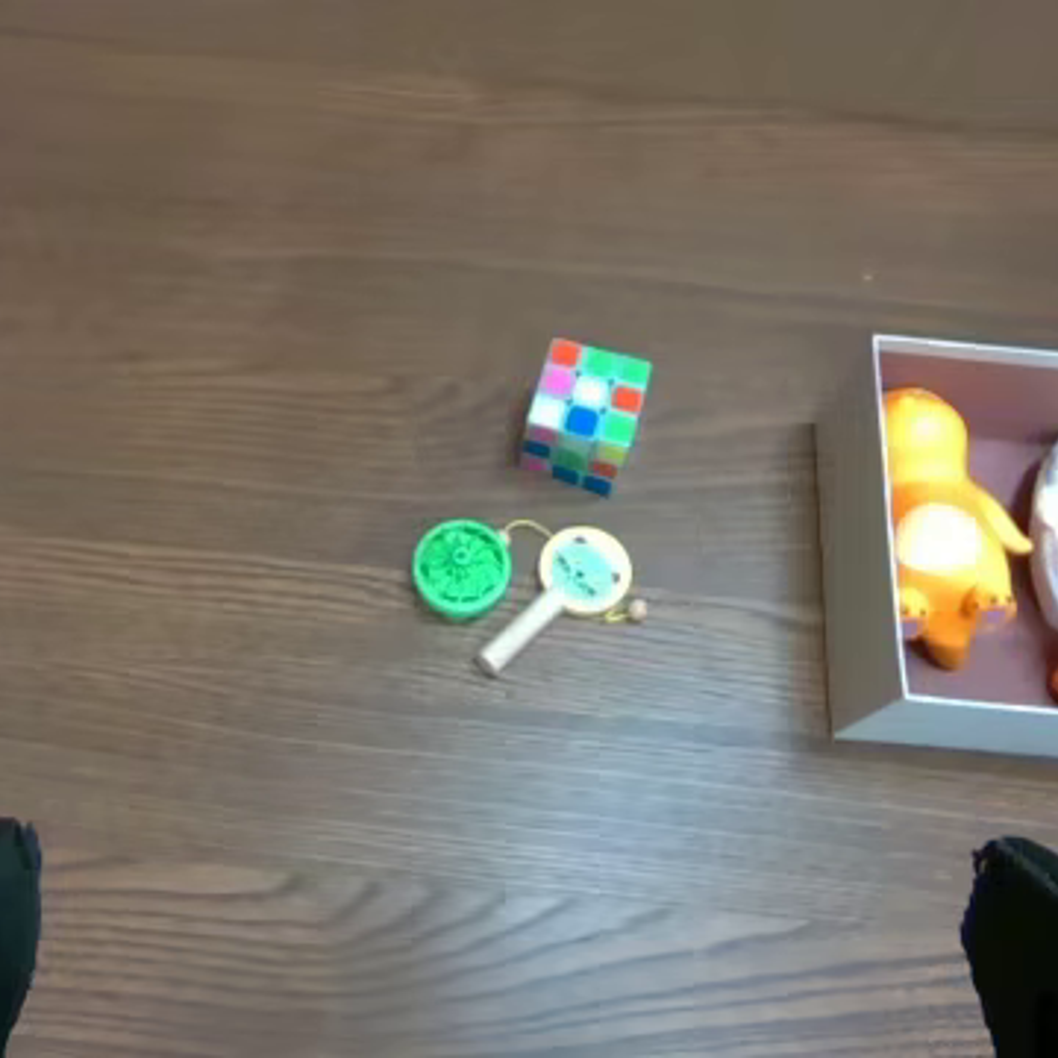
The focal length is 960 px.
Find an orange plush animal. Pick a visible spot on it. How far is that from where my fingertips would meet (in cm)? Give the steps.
Where the fingertips would meet: pixel (501, 870), depth: about 9.5 cm
Orange plush animal: pixel (959, 539), depth: about 46.8 cm
Ahead = object depth - fingertip depth = 46.8 - 9.5 = 37.3 cm
Right of the fingertips: about 22.2 cm
Down from the fingertips: about -3.0 cm
Straight-line distance = sqrt(ahead^2 + right^2 + down^2) = sqrt(37.3^2 + 22.2^2 + (-3.0)^2) = 43.5 cm
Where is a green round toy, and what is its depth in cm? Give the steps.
Location: (462, 556)
Edges: (412, 570), (509, 570)
Apparent size = 509 - 412 = 97 px
True size: about 5.1 cm
Depth = focal length * true size / apparent size = 960 * 5.1 / 97 = 50.5 cm
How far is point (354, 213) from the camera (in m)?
0.619
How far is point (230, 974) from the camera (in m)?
0.443
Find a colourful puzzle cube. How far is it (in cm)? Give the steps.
Location: (595, 383)
Edges: (563, 479), (606, 351)
Apparent size = sqrt((606 - 563)^2 + (479 - 351)^2) = 135 px
True size: about 7.4 cm
Depth = focal length * true size / apparent size = 960 * 7.4 / 135 = 52.6 cm
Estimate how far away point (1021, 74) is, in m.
0.637
